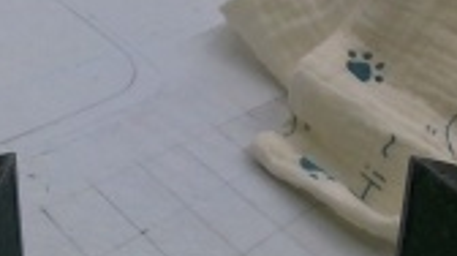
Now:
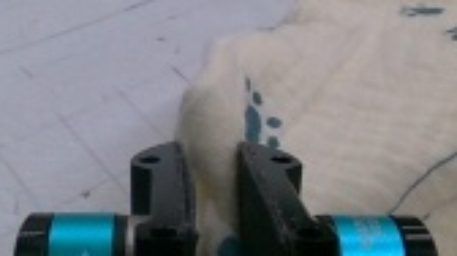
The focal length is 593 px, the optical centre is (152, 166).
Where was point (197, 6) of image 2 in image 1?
[72, 140]
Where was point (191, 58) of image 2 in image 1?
[61, 197]
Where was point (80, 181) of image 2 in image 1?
out of view
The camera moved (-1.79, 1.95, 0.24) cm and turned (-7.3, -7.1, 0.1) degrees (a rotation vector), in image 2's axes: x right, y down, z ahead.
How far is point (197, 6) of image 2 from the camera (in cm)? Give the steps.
Match in image 1: (72, 140)
Lens distortion: small
With the camera's turn undone = (72, 140) rotated by (7.3, 7.1, -0.1) degrees = (145, 64)
Parallax in y = 64 − 6 = 58 px
Pixels from centre = 64 − 166 = -102 px
Depth = (focal length × move down − pixels from centre × move ahead) / parallax = (593 × 1.95 − (-102) × 0.24) / 58 = (1156.35 − (-24.48)) / 58 = 1180.83 / 58 = 20.4 cm
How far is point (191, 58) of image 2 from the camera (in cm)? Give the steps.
Match in image 1: (61, 197)
Lens distortion: small
With the camera's turn undone = (61, 197) rotated by (7.3, 7.1, -0.1) degrees = (135, 121)
Parallax in y = 121 − 58 = 63 px
Pixels from centre = 121 − 166 = -45 px
Depth = (focal length × move down − pixels from centre × move ahead) / parallax = (593 × 1.95 − (-45) × 0.24) / 63 = (1156.35 − (-10.8)) / 63 = 1167.15 / 63 = 18.5 cm
